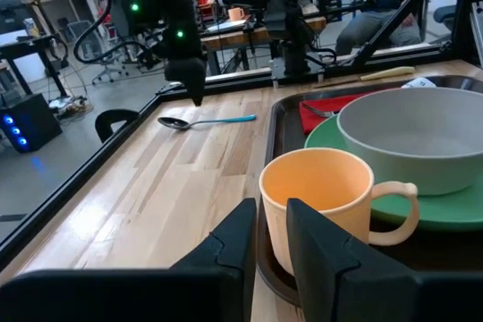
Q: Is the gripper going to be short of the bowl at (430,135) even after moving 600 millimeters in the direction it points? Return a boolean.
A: False
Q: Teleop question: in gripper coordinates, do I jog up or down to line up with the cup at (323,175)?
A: Down
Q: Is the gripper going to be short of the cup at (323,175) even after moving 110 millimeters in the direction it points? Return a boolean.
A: True
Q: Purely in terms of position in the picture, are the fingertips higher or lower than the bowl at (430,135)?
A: Lower
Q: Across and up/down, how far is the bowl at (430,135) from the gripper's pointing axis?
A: Right 0.219 meters, down 0.035 meters
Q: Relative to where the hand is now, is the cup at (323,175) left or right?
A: Right
